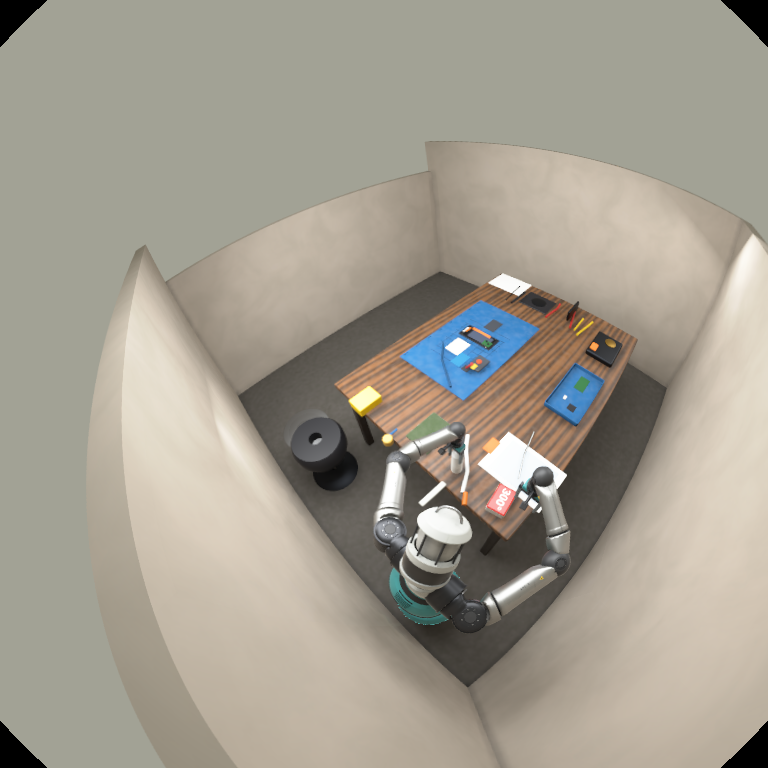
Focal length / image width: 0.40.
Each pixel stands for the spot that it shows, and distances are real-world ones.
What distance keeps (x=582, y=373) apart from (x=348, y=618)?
1866 mm

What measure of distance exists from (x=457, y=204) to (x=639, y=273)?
2.242 m

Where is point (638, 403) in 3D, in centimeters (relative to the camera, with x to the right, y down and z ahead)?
(244.5, 18.7, 224.5)

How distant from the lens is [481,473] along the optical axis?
142.5 cm

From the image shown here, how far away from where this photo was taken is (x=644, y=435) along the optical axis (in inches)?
79.72

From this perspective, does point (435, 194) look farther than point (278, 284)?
Yes

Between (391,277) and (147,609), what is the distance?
3.923m

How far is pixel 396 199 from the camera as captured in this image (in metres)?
3.141

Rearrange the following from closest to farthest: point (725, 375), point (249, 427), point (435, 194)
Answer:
point (725, 375)
point (249, 427)
point (435, 194)

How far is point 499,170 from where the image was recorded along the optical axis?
2512 millimetres

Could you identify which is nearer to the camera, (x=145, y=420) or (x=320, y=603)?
(x=145, y=420)

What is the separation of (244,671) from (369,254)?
3633mm

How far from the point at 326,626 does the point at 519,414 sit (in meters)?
1.432

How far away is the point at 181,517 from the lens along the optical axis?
0.396 m

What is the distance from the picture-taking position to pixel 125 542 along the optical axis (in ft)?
0.784

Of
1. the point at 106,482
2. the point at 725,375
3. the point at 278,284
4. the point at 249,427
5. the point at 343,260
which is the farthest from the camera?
the point at 343,260

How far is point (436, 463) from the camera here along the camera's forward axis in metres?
1.508

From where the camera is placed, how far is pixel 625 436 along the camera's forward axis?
2.075m

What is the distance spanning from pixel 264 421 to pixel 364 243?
7.245 ft

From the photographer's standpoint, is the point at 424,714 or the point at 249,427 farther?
the point at 249,427

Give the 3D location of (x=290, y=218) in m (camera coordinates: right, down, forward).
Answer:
(-0.886, -1.568, 2.535)

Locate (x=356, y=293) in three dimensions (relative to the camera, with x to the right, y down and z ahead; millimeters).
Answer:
(-327, -1077, 3545)

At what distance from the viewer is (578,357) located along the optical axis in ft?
5.933
